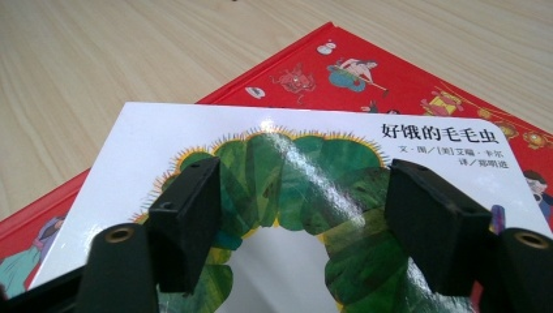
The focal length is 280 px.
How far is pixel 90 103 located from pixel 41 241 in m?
0.09

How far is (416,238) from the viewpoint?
0.08 meters

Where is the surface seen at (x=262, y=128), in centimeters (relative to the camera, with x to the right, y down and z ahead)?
(-0.6, -1.3, 12.8)

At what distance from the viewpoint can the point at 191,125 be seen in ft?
0.42

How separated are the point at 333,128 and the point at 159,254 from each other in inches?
3.62

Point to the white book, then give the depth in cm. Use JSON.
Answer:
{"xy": [300, 176], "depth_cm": 11.4}

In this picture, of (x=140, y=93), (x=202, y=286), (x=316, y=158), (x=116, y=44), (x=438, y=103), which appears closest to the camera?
(x=202, y=286)

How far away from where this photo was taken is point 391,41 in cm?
20.3

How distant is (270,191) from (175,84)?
0.376 feet

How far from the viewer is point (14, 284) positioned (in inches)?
4.22

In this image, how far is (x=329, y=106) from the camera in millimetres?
155

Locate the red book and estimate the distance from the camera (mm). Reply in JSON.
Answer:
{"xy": [404, 72], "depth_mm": 168}

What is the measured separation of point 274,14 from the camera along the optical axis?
0.23m

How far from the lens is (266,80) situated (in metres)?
0.17

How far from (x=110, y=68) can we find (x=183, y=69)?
0.173ft

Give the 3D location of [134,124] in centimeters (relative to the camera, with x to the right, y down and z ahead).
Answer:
(-6.5, -1.5, 13.1)

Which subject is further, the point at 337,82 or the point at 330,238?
the point at 337,82

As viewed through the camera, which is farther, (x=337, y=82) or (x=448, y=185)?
(x=337, y=82)

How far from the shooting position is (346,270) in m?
0.09
